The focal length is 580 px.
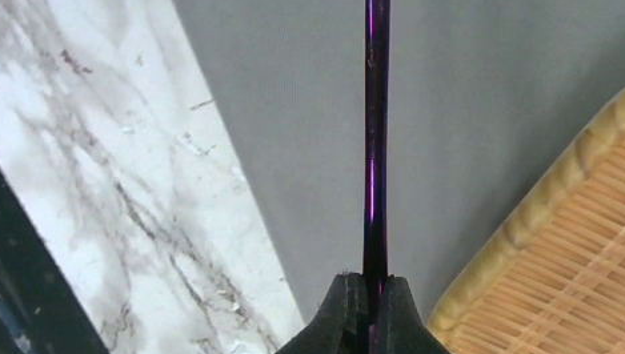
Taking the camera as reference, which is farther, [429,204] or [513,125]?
[429,204]

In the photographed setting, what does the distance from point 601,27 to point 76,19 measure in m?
0.199

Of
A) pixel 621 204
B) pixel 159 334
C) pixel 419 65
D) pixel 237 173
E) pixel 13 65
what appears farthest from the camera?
pixel 159 334

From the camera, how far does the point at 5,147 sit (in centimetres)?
29.9

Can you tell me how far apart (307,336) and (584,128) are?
107 millimetres

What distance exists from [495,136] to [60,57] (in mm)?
184

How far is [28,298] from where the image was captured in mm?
347

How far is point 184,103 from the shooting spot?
24.6cm

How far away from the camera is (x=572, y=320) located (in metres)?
0.194

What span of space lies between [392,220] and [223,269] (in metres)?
0.098

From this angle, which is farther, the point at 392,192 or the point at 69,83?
the point at 69,83

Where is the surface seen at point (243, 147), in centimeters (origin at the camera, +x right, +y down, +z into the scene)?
(-2.5, -1.1, 22.2)

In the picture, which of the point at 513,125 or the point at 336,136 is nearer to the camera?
the point at 513,125

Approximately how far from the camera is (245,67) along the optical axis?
0.209m

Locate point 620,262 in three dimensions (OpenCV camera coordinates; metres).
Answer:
(0.102, 0.028, 0.178)

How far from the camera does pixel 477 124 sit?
189 mm

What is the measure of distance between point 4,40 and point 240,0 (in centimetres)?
12.7

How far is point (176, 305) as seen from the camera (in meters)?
0.301

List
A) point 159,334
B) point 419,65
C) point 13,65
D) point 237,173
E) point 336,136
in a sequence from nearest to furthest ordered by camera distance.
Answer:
point 419,65
point 336,136
point 237,173
point 13,65
point 159,334

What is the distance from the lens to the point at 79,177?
288 mm

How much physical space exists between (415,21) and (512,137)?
4.9 centimetres

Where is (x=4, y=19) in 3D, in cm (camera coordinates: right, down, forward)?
(-12.6, -6.5, 26.5)

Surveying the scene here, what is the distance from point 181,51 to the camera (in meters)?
0.236
